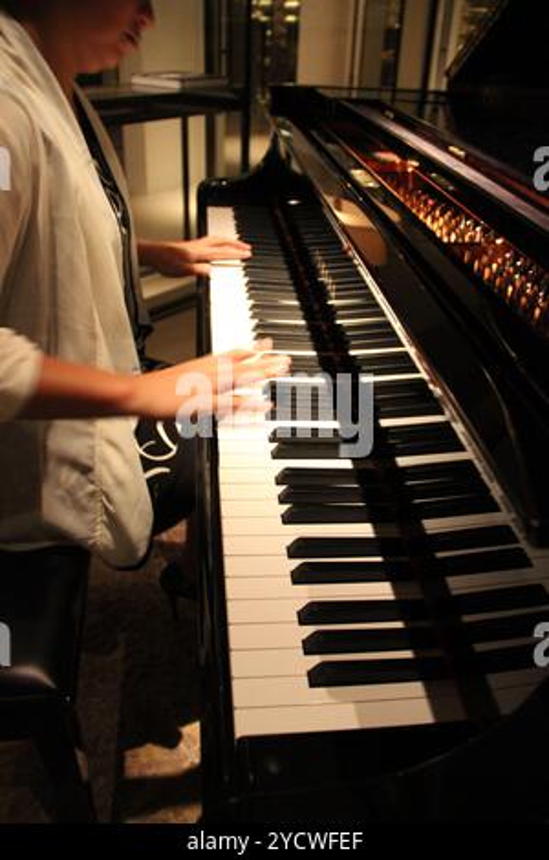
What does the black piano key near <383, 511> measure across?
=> About 0.9 centimeters
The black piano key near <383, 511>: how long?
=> About 9.0 centimeters
